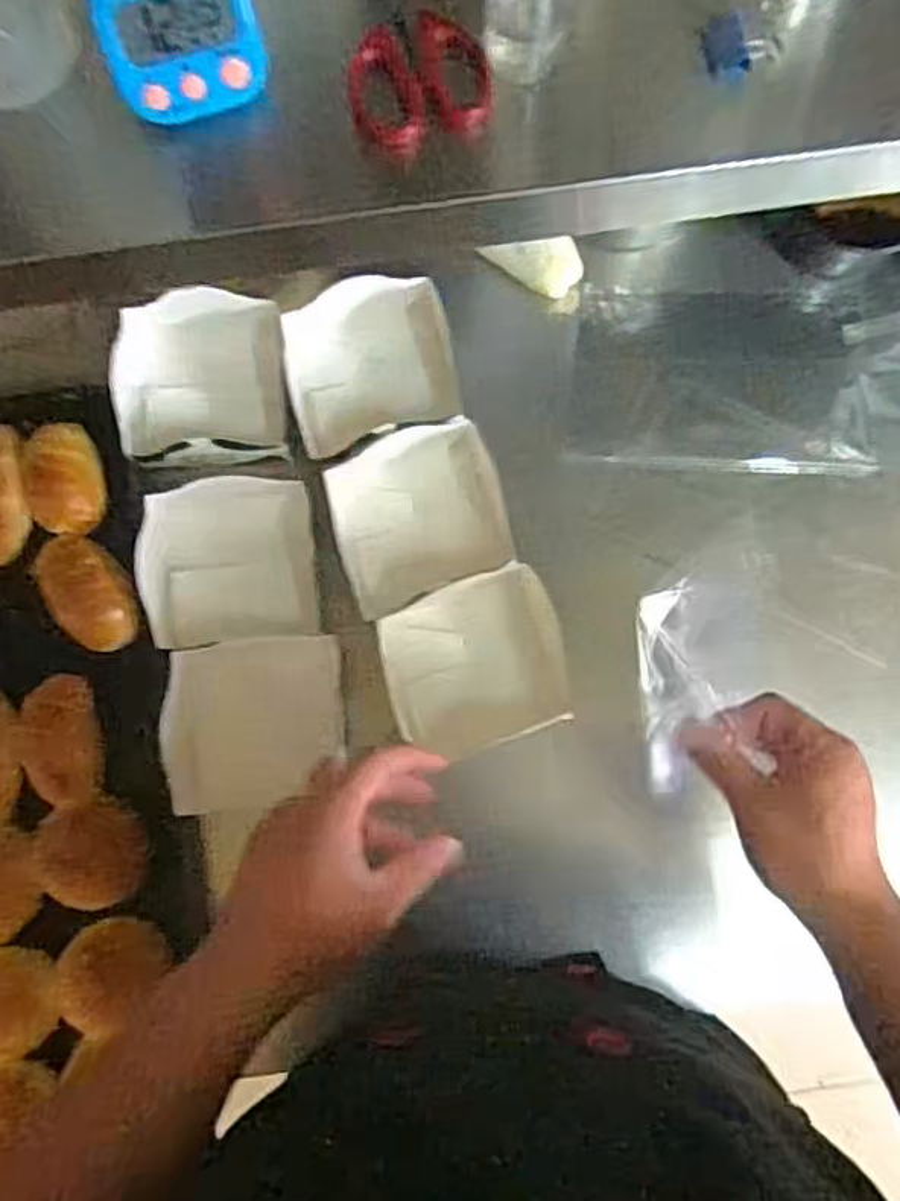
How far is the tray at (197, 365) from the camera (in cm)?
70.1
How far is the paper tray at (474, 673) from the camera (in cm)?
68.3
